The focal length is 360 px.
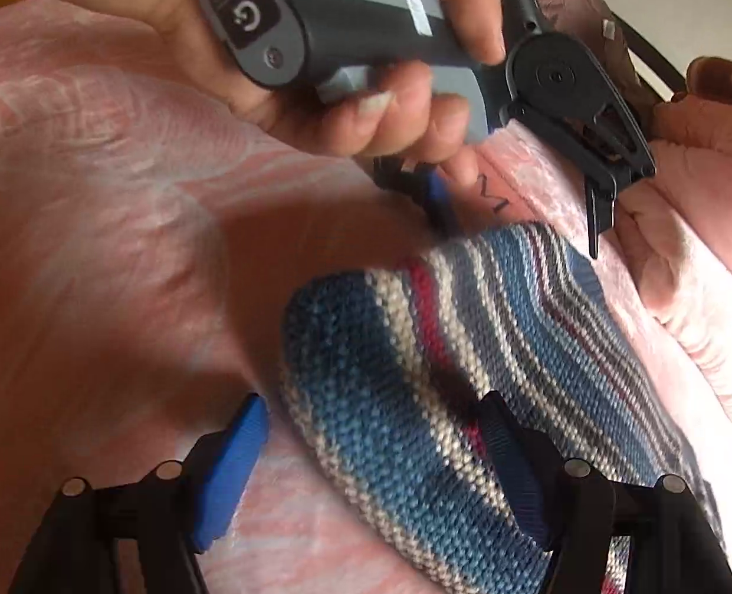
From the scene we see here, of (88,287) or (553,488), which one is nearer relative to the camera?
(553,488)

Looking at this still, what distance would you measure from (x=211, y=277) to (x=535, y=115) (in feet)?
0.495

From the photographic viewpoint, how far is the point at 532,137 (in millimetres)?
506

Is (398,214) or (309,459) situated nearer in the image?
(309,459)

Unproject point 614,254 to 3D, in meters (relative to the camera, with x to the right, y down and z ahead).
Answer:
(0.324, -0.056, 0.391)

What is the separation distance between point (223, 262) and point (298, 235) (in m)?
0.038

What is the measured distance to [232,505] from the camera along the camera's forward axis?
0.075m

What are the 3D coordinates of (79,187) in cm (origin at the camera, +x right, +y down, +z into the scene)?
(-11.6, -4.5, 10.7)

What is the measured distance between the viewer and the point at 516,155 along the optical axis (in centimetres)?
38.3

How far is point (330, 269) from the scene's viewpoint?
0.503 ft

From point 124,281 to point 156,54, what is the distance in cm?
19.5

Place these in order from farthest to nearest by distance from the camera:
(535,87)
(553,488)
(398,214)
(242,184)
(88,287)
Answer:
(398,214) > (242,184) > (535,87) > (88,287) > (553,488)

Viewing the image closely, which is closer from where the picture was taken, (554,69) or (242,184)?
(554,69)

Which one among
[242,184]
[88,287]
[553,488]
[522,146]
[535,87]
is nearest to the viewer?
[553,488]

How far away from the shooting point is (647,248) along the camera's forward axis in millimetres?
412

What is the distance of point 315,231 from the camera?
6.29 inches

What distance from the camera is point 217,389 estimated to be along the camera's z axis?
104mm

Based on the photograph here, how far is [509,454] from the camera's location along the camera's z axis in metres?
0.087

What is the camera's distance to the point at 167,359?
0.328ft

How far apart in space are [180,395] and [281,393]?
0.033 metres

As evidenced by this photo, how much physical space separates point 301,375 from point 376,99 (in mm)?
80

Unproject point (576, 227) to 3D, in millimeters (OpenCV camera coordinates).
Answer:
(235, -78, 352)

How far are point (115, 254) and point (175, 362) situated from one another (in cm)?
4.5
